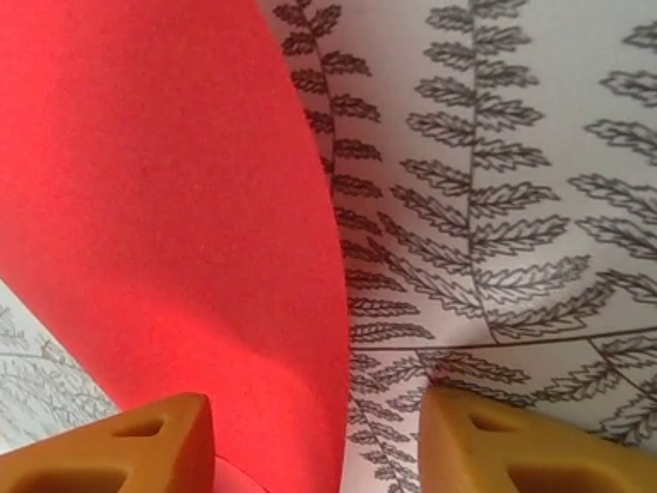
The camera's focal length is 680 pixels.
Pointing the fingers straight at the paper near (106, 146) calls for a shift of 1.2 in to the left and 1.4 in up.
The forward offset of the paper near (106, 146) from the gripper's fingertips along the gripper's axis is 0.7 in.
